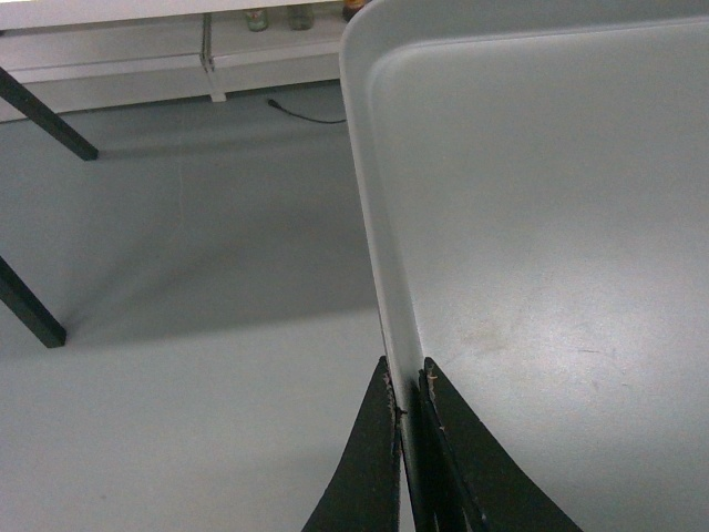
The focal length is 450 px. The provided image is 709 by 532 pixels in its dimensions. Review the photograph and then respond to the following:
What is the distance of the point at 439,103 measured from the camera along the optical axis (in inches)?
5.59

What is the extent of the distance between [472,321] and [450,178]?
4.4 centimetres

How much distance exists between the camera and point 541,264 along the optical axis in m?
0.116

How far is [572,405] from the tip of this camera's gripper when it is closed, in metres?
0.040

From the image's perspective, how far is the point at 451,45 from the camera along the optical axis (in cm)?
15.1

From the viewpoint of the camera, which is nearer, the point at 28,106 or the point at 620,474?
the point at 620,474

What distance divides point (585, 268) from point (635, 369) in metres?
0.027

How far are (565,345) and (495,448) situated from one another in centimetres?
4.5

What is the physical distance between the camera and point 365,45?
14.1cm

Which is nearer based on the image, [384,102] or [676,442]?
[676,442]

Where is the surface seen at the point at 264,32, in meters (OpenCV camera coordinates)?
(-0.275, -0.678, 1.250)

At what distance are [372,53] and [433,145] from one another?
38mm

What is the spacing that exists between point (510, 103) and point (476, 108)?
11 millimetres

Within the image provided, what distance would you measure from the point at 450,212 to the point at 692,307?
0.064m

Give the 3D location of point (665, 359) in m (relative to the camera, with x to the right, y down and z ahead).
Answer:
(0.071, 0.020, 0.104)

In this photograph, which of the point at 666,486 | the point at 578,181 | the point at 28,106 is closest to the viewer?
the point at 666,486

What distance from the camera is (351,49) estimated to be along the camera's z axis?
0.139 meters

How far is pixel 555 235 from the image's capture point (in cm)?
11.9

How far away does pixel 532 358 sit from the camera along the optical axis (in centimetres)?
10.4

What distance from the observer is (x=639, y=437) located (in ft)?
0.330

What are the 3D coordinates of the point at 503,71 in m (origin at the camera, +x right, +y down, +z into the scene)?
(0.047, -0.068, 0.149)

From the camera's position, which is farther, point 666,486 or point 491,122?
point 491,122

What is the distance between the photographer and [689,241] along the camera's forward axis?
0.117m

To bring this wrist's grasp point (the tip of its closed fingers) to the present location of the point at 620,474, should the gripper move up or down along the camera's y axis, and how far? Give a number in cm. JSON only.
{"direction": "down", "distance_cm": 2.2}

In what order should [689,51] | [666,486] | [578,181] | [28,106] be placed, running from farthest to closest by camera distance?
[28,106], [689,51], [578,181], [666,486]

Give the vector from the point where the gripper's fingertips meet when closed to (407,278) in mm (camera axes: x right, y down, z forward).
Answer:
(3, -21, 14)

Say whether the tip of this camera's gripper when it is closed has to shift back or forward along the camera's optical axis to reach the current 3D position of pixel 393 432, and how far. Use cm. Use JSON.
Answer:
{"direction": "back", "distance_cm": 2.6}
